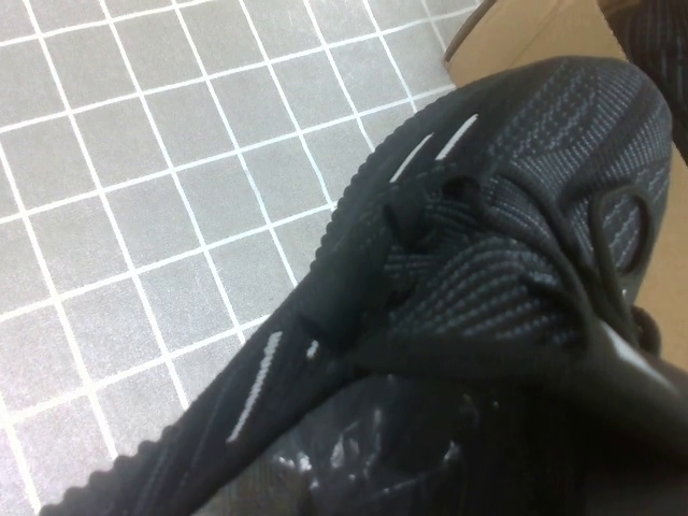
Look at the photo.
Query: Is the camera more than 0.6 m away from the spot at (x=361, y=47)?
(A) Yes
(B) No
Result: (B)
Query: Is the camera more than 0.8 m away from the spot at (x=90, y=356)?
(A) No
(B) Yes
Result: (A)
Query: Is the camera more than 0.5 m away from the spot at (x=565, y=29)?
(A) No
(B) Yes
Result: (A)
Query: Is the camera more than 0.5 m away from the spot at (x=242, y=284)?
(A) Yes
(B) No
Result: (B)
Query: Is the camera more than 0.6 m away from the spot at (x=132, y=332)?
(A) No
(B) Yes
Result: (A)
